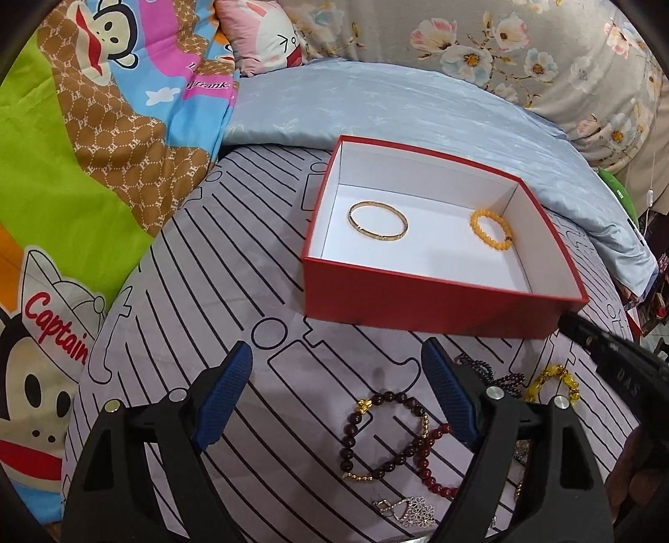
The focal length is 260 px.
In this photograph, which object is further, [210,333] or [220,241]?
[220,241]

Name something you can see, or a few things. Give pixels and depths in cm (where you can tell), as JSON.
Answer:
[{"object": "silver flower pendant", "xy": [412, 509]}, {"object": "red box", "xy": [418, 302], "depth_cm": 15.2}, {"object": "dark red bead bracelet", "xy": [383, 435]}, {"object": "light blue quilt", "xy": [397, 109], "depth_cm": 42.2}, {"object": "gold bangle", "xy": [377, 219]}, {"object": "yellow bead bracelet", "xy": [491, 230]}]

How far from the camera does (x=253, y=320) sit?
18.1cm

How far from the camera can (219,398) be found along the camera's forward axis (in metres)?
0.075

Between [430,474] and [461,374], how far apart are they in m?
0.099

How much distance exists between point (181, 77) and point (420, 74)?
843mm

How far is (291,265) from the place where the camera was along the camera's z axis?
0.216 metres

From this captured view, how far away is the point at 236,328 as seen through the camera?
0.576 ft

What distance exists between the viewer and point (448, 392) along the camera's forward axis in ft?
0.264

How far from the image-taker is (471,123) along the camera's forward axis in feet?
1.476

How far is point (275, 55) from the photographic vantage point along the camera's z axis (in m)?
0.604

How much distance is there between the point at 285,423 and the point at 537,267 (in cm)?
27.1

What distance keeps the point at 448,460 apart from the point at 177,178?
418 millimetres

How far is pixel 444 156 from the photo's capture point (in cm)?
24.8

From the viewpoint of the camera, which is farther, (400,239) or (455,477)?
(400,239)

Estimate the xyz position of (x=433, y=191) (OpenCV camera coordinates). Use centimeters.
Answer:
(11.8, -9.6, 28.3)

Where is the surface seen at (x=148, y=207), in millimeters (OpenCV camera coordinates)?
(-253, -87, 275)

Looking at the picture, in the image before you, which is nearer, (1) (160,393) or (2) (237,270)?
(1) (160,393)
